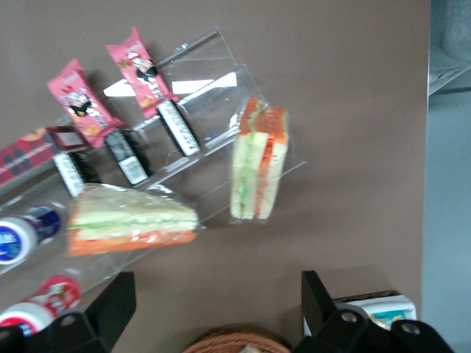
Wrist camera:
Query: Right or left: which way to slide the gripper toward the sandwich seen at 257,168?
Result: Right, judging by the image.
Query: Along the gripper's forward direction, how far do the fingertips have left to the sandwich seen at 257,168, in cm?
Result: Something like 13.1cm.
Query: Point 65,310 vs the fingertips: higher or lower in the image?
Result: In the image, point 65,310 appears lower than the fingertips.
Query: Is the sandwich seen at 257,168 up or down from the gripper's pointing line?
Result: You'd move up.
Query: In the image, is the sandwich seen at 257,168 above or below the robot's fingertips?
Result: The sandwich seen at 257,168 appears above the robot's fingertips in the image.
